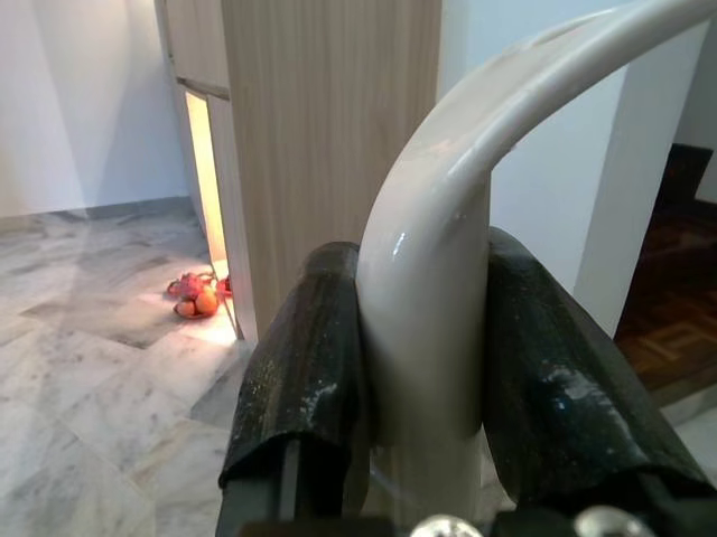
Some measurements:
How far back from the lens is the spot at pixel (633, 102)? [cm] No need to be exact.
63 centimetres
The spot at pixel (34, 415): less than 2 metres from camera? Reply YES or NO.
YES
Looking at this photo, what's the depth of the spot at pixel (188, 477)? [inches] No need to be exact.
39 inches
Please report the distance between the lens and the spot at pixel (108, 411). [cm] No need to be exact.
118 centimetres
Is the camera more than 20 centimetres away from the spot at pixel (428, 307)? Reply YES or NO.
NO
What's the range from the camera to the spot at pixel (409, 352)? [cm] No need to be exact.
7 centimetres
